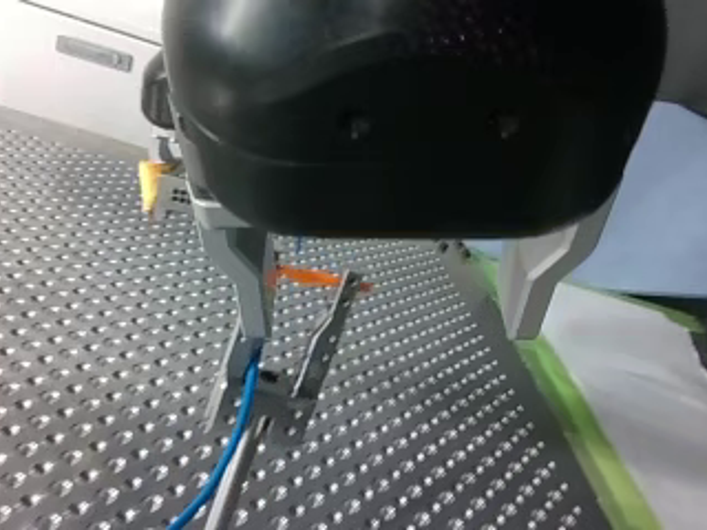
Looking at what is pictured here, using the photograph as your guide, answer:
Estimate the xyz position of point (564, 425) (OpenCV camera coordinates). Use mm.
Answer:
(157, 119, 500)

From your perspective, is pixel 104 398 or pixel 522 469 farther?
pixel 522 469

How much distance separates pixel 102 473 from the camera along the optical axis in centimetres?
30.8

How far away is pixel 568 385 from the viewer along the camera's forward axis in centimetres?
56.6

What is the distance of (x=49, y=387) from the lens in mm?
347

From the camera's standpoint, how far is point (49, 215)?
20.34 inches

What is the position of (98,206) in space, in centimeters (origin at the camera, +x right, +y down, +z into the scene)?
(-21.3, -4.9, 55.9)

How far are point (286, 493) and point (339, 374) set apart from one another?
12.6 centimetres

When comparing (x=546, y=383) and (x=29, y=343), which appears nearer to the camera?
(x=29, y=343)

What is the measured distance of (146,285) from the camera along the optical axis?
1.546ft

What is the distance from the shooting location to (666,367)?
0.70 meters

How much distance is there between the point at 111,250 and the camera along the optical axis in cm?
50.1

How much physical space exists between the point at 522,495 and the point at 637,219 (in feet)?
2.25

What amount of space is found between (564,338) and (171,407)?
1.401ft

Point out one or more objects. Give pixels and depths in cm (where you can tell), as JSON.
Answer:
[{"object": "blue cable", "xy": [222, 467]}, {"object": "clip", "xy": [279, 387], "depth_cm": 20.4}]

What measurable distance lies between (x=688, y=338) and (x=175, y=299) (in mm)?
630

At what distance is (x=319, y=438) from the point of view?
15.31 inches
